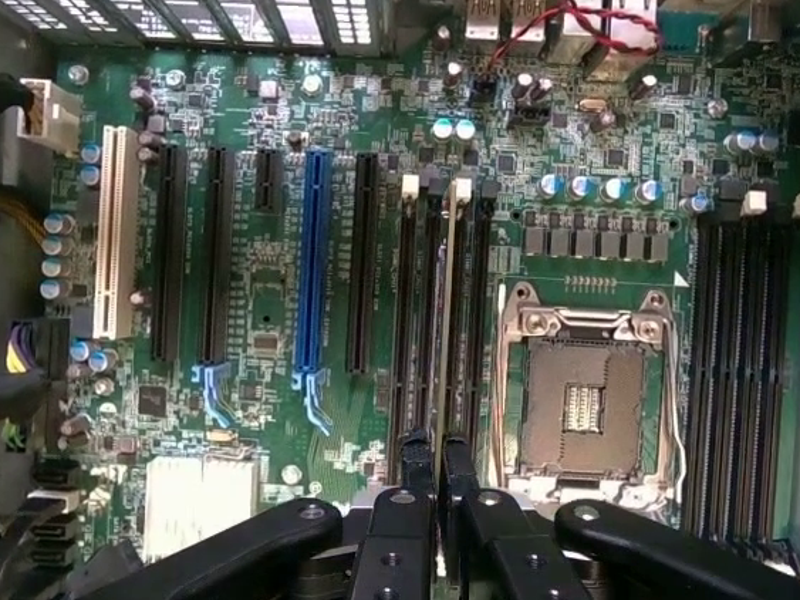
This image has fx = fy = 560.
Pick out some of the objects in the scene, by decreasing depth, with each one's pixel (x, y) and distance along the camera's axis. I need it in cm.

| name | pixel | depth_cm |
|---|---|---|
| black memory slot | [453, 421] | 23.2 |
| black memory slot | [407, 249] | 23.1 |
| black expansion slot | [476, 333] | 23.1 |
| black memory slot | [723, 415] | 22.9 |
| black memory slot | [169, 240] | 22.8 |
| black memory slot | [780, 242] | 22.8 |
| black memory slot | [434, 208] | 22.8 |
| black memory slot | [753, 306] | 22.7 |
| black expansion slot | [269, 162] | 22.7 |
| black memory slot | [219, 201] | 22.6 |
| black memory slot | [365, 195] | 22.4 |
| white expansion slot | [115, 255] | 22.1 |
| blue expansion slot | [307, 377] | 22.0 |

